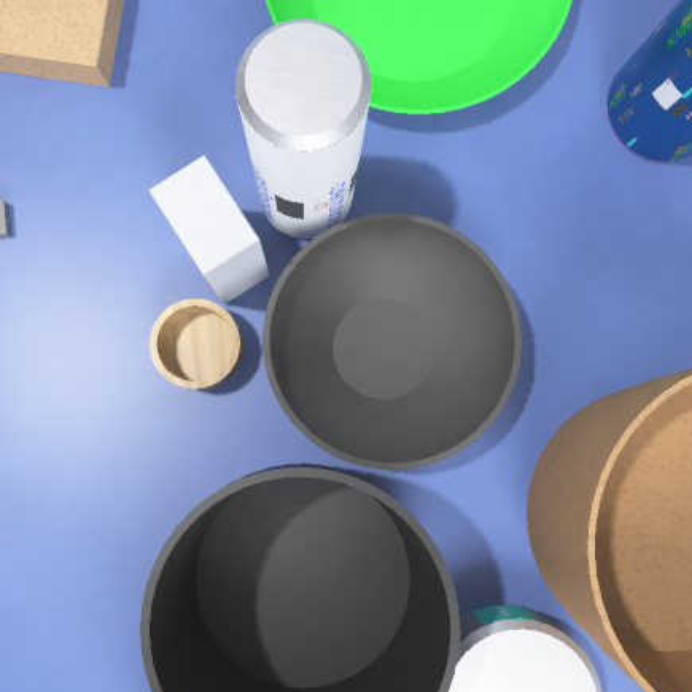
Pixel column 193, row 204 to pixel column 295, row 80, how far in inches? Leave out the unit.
3
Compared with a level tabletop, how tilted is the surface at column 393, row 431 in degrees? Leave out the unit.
43
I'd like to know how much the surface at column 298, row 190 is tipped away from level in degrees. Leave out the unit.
90
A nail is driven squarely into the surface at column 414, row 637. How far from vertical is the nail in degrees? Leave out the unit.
87
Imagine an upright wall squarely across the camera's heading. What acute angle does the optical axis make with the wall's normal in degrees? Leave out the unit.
83
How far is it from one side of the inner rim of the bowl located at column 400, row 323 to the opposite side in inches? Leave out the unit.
5
